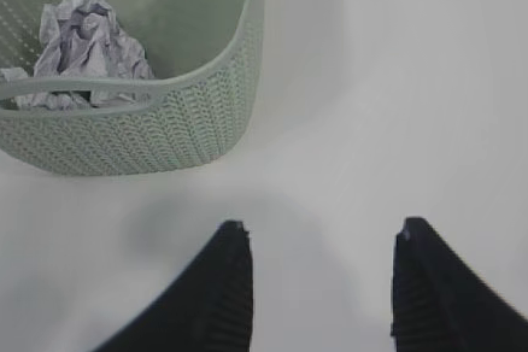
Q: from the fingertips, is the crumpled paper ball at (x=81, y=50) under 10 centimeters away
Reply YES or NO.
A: NO
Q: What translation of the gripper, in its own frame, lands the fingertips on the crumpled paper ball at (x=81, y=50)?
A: 12.6 centimeters left / 3.0 centimeters down / 21.4 centimeters forward
